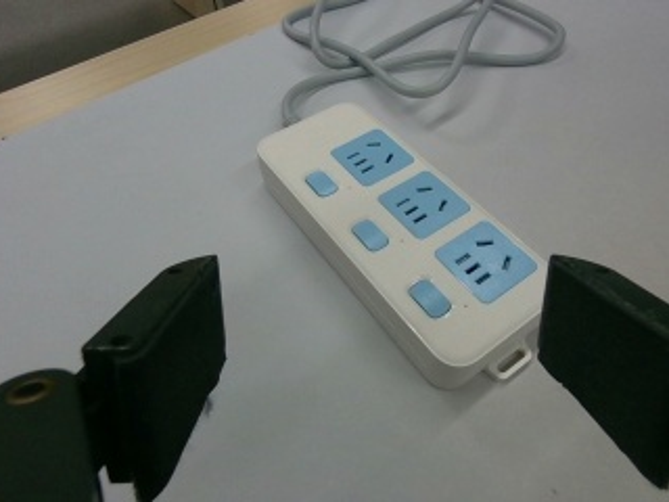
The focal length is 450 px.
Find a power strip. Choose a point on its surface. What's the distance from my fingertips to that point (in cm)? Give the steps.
Where the fingertips would meet: pixel (388, 277), depth ≈ 11.2 cm
Power strip: pixel (406, 224), depth ≈ 21.6 cm
Ahead = object depth - fingertip depth = 21.6 - 11.2 = 10.4 cm
Right of the fingertips ≈ 1.9 cm
Down from the fingertips ≈ -1.9 cm
Total distance = √(ahead² + right² + down²) = √(10.4² + 1.9² + (-1.9)²) = 10.7 cm
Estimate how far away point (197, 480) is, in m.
0.18
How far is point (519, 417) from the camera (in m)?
0.19
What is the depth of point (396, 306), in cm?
19.2
